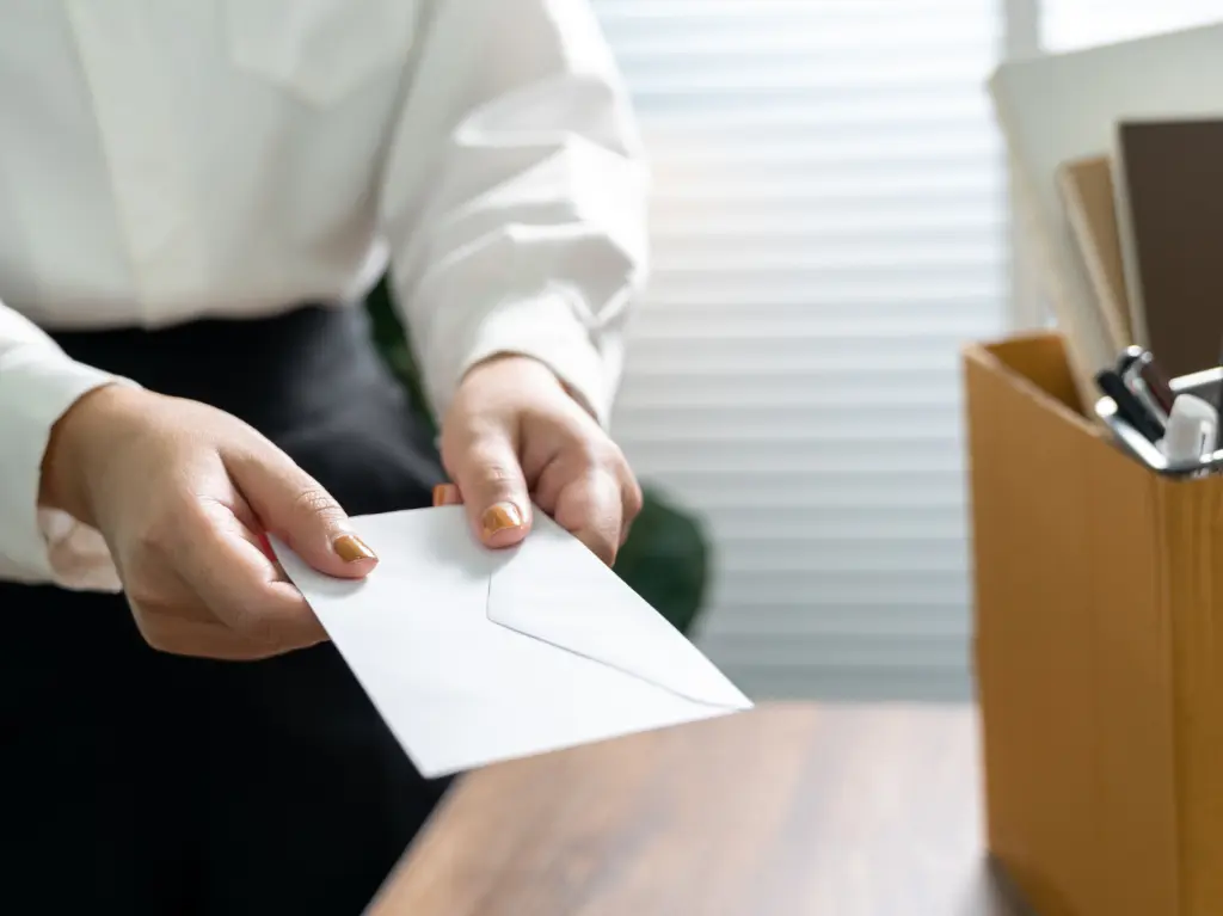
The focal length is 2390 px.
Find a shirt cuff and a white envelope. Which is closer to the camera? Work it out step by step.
Shirt cuff: pixel (546, 346), depth ≈ 97.7 cm
White envelope: pixel (504, 643), depth ≈ 78.6 cm
Compare the depths: 78.6 < 97.7
Closer: white envelope
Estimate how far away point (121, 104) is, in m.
1.057
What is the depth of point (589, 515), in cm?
87.5
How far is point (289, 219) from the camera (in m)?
1.107
